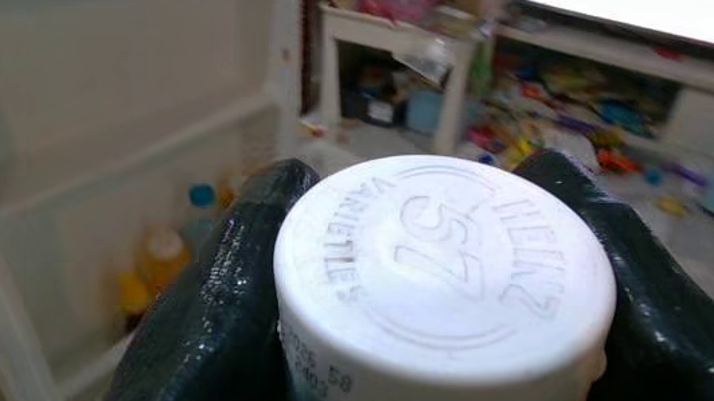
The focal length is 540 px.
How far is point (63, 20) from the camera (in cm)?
45.4
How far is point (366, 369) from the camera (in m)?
0.06
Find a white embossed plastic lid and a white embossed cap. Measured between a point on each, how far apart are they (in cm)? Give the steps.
White embossed plastic lid: at (434, 268), depth: about 6.2 cm
White embossed cap: at (447, 295), depth: about 5.9 cm
Difference across the image: about 0.3 cm
Depth difference = 6.2 - 5.9 = 0.3 cm
Distance = sqrt(difference across the image^2 + depth difference^2) = sqrt(0.3^2 + 0.3^2) = 0.4 cm
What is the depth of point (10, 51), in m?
0.43
